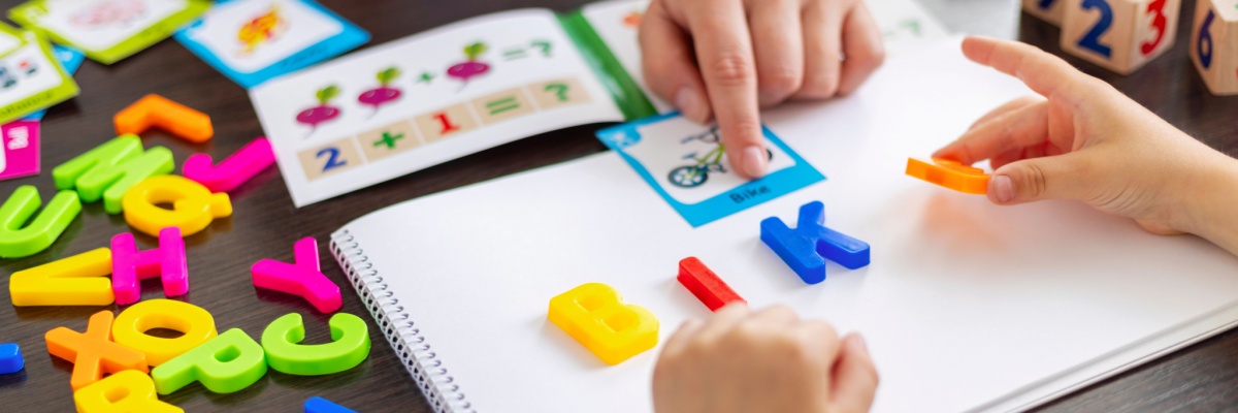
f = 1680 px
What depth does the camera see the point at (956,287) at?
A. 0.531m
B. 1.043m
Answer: A
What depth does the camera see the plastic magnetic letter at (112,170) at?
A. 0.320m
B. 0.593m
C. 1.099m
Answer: B
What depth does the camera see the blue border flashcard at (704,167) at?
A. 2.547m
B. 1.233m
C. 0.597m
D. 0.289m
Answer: C
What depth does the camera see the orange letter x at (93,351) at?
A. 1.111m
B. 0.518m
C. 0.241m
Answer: B
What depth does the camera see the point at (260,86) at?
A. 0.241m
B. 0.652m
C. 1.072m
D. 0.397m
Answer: B
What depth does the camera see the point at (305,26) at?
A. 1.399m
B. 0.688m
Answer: B
